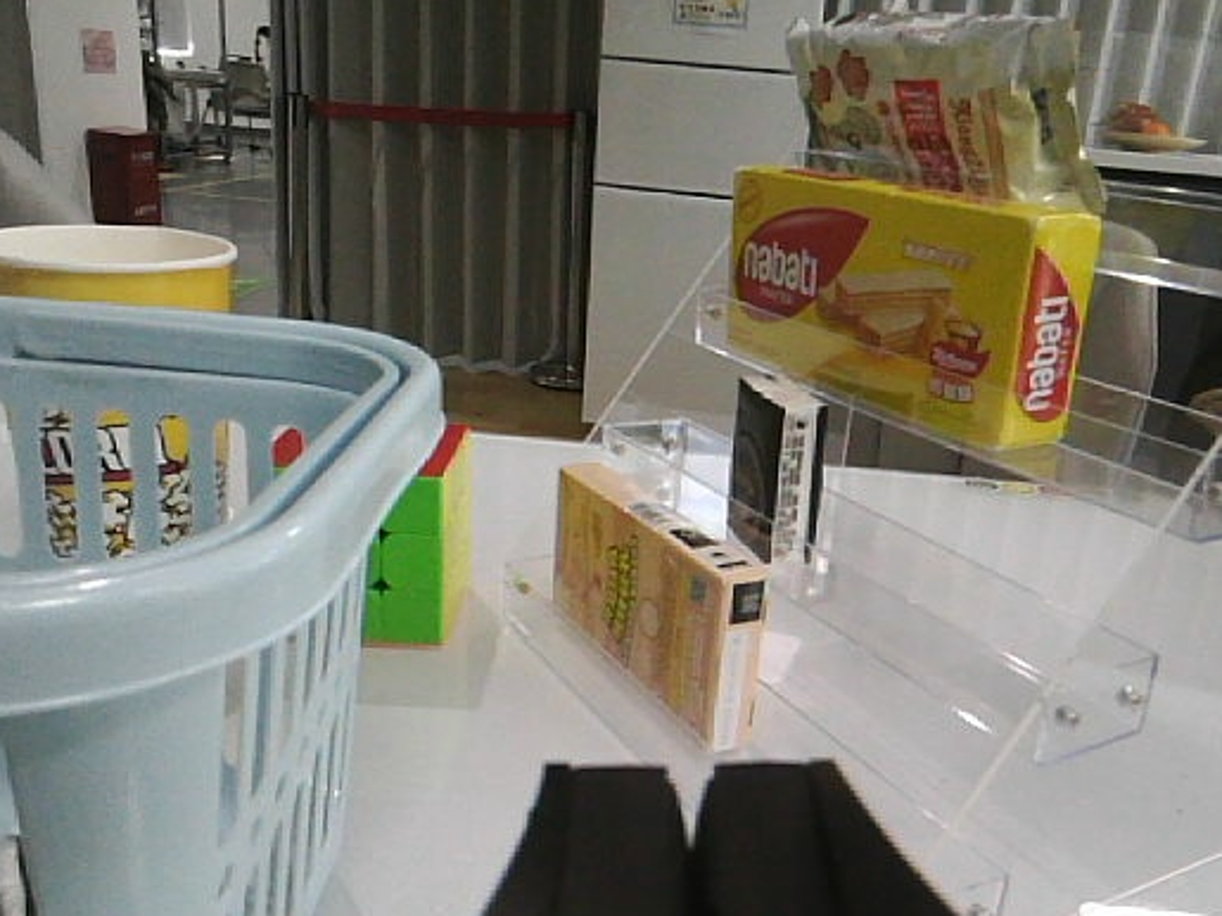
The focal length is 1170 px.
Assuming grippers parked at each side edge of the image and the closer one picks things up, will the right gripper pick up the basket @ (141, 656)?
no

Suppose the right side of the image were blacked out. Would the part of the basket @ (141, 656) be hidden?
no

Looking at a transparency of this image from its reverse side, is the orange box @ (931, 307) to the right or left?
left

Which way should the gripper drift, right or left, to bump into the orange box @ (931, 307)?
right

